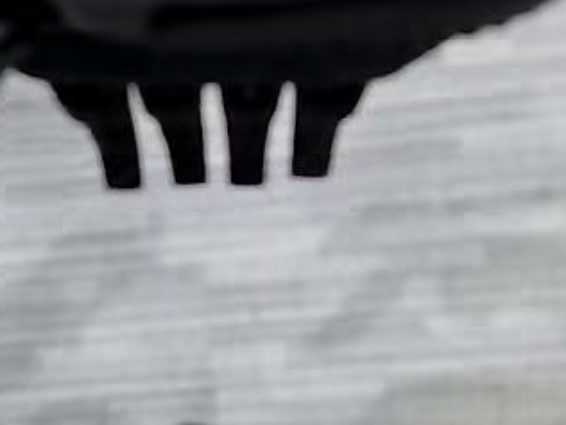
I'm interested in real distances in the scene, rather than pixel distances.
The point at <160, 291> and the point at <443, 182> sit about 361 millimeters from each other.
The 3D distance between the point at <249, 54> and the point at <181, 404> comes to 611 millimeters.
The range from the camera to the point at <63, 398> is 628 millimeters.
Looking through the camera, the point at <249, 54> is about 73 millimeters away.
